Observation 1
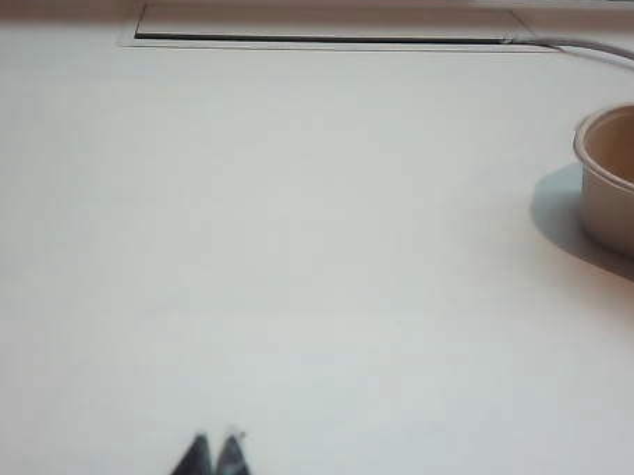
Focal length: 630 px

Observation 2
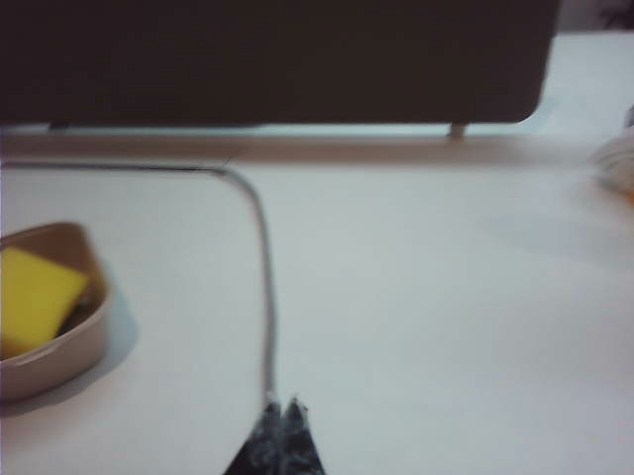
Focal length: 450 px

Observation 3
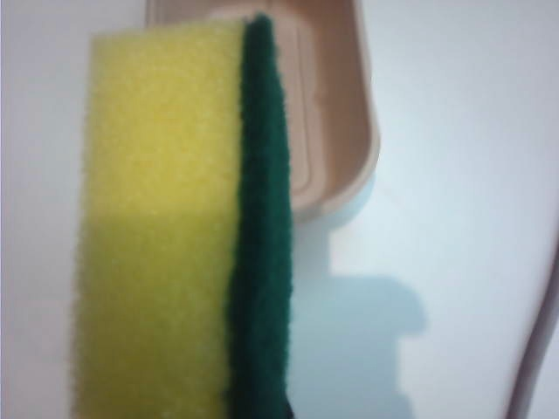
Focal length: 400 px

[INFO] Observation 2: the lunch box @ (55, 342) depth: 11.7 inches
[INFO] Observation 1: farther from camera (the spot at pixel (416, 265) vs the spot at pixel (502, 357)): the spot at pixel (416, 265)
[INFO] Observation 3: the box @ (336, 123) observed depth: 9.2 inches
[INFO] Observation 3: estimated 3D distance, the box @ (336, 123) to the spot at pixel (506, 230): 4.3 inches
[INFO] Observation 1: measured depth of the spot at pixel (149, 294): 11.9 inches
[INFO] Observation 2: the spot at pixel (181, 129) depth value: 29.9 inches
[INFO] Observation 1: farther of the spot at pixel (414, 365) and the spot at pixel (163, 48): the spot at pixel (163, 48)
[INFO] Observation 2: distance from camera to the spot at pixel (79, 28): 25.0 inches
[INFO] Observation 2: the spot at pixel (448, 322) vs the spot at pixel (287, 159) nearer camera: the spot at pixel (448, 322)
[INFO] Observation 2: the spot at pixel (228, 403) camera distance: 11.9 inches
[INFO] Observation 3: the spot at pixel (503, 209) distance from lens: 8.4 inches
